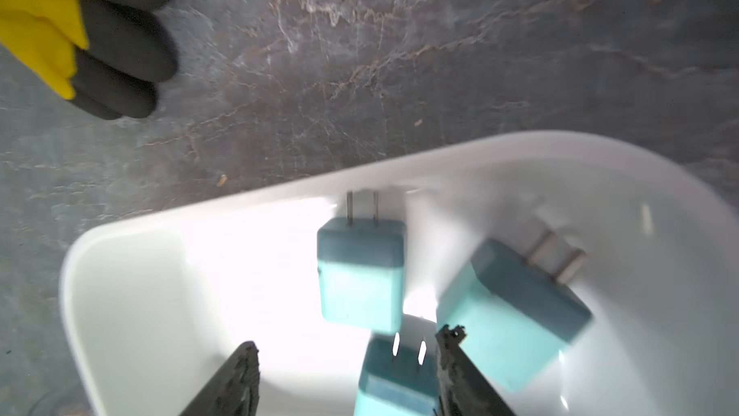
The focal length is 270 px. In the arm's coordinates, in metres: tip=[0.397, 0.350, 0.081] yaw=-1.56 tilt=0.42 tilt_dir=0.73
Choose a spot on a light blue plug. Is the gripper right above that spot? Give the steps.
Light blue plug: at (521, 315)
Going straight down, the gripper lands at: (366, 317)
Gap right in the image ~ 0.062 m
Gap up in the image ~ 0.011 m
Image right, in the arm's axes = (cos(yaw), sin(yaw)) = (cos(-1.56), sin(-1.56)) = (0.011, -1.000)
Image up, in the arm's axes = (-sin(yaw), cos(yaw)) = (1.000, 0.011)
Move = gap right * image right + gap up * image up = 0.062 * (0.011, -1.000) + 0.011 * (1.000, 0.011) = (0.012, -0.062) m
Target = tip + move = (0.397, 0.350) + (0.012, -0.062) = (0.409, 0.288) m
Length of the move = sqrt(0.012**2 + (-0.062)**2) = 0.063 m
Lined up (within 0.02 m)? 0.063 >= 0.02, so no
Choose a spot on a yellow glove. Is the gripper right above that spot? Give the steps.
Yellow glove: at (93, 44)
Going straight down, the gripper lands at: (366, 317)
Gap right in the image ~ -0.158 m
Gap up in the image ~ 0.127 m
Image right, in the arm's axes = (cos(yaw), sin(yaw)) = (cos(-1.56), sin(-1.56)) = (0.011, -1.000)
Image up, in the arm's axes = (-sin(yaw), cos(yaw)) = (1.000, 0.011)
Move = gap right * image right + gap up * image up = -0.158 * (0.011, -1.000) + 0.127 * (1.000, 0.011) = (0.125, 0.159) m
Target = tip + move = (0.397, 0.350) + (0.125, 0.159) = (0.522, 0.509) m
Length of the move = sqrt(0.125**2 + 0.159**2) = 0.202 m
Lined up (within 0.02 m)? 0.202 >= 0.02, so no
